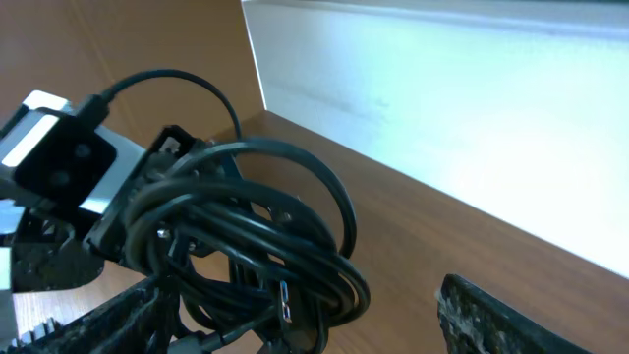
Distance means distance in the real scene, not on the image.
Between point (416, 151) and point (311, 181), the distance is 10.5 inches.
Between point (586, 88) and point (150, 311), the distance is 23.1 inches.
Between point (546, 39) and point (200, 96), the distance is 33.9 inches.
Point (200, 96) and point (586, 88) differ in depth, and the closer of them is point (586, 88).
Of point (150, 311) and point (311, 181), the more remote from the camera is point (311, 181).
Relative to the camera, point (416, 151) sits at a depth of 29.1 inches.
